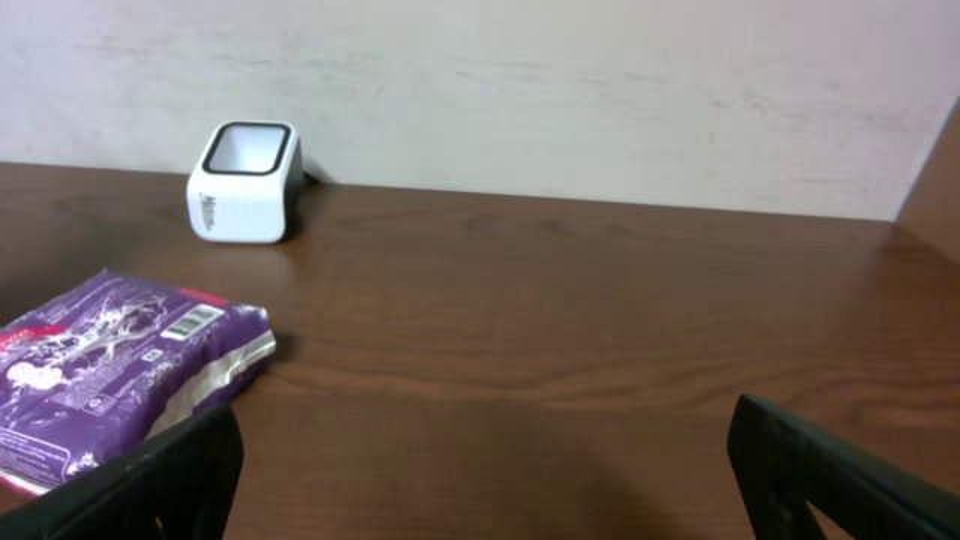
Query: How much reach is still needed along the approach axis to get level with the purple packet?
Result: 14.0 cm
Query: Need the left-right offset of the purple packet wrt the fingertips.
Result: left by 18.0 cm
